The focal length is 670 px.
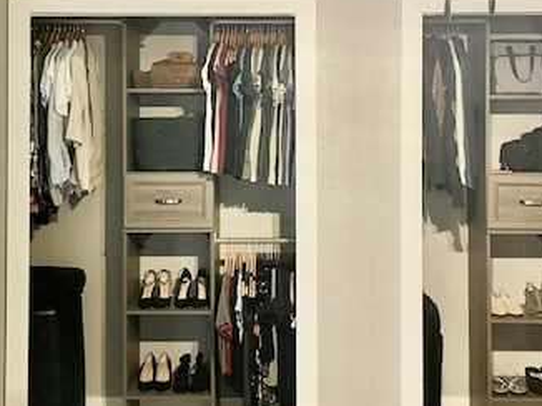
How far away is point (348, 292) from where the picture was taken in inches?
111

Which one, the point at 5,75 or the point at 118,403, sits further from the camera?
the point at 118,403

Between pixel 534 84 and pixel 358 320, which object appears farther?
pixel 534 84

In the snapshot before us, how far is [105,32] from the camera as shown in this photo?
3.45 meters

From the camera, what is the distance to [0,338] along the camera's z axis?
287 cm

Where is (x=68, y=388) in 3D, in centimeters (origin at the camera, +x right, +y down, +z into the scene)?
(-99, 90, 337)

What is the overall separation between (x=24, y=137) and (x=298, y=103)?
1.16 meters

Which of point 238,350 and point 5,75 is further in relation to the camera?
point 238,350

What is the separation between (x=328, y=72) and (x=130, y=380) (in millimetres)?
1841

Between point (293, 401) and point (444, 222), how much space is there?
1250mm

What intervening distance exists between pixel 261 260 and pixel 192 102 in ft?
2.96

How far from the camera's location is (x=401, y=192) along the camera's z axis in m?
2.79

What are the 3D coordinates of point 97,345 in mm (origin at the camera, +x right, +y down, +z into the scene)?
(-930, 751, 3669)

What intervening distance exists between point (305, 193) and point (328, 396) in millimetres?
842

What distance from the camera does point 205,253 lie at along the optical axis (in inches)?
144

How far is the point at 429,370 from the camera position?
3.24 meters

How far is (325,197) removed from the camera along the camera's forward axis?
2797 millimetres

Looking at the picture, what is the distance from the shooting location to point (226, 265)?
3407mm

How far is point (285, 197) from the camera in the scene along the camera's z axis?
3657mm

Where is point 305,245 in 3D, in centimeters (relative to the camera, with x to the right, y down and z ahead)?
(14, 17, 281)

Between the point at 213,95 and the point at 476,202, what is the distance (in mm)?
1421
